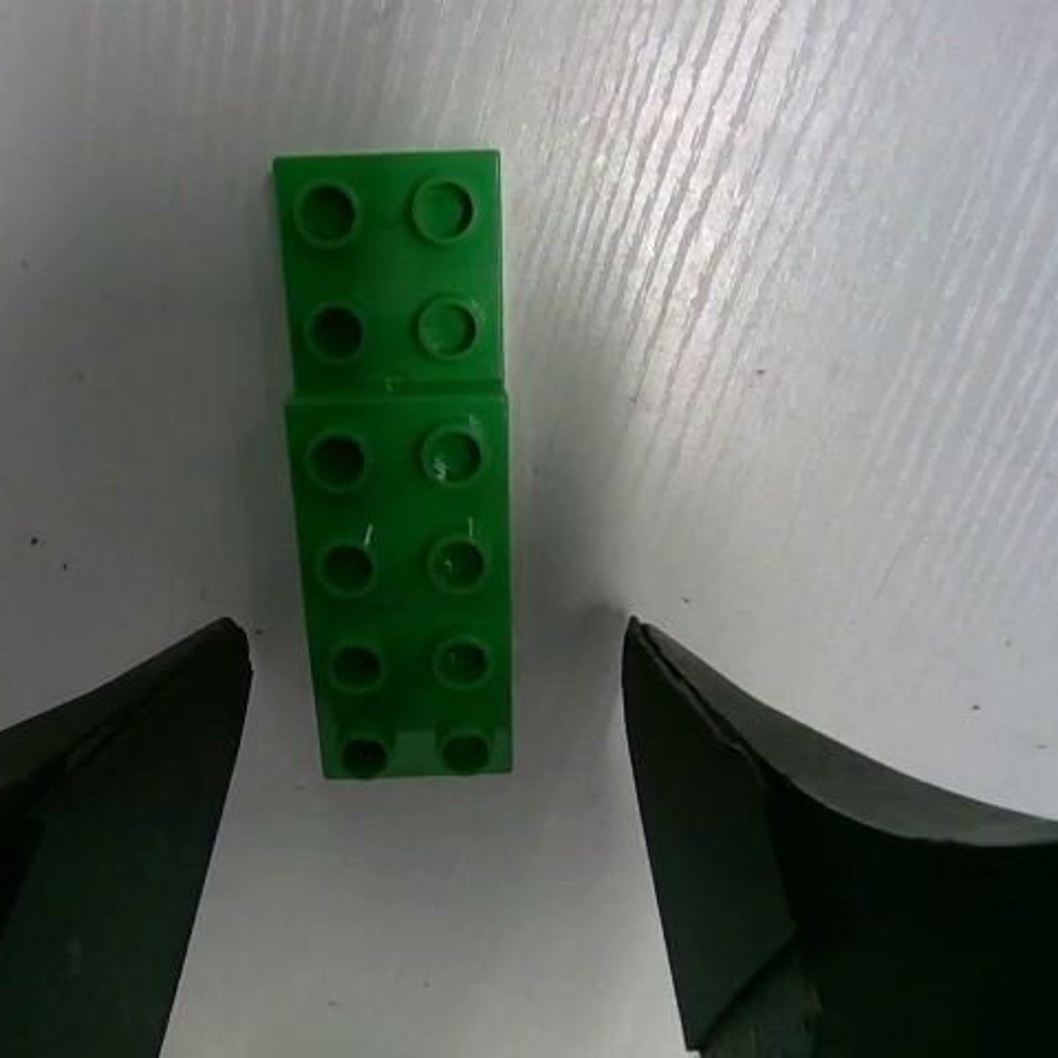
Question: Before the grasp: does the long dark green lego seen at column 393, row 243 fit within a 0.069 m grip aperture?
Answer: yep

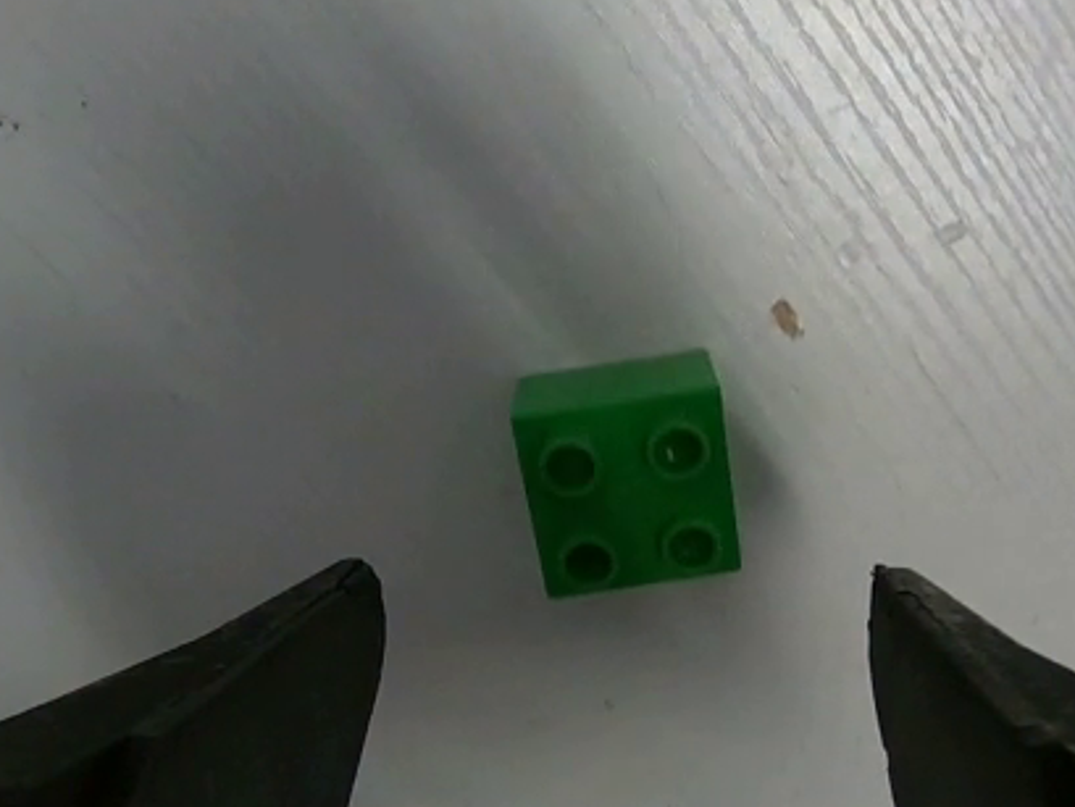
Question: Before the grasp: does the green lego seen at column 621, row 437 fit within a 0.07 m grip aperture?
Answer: yep

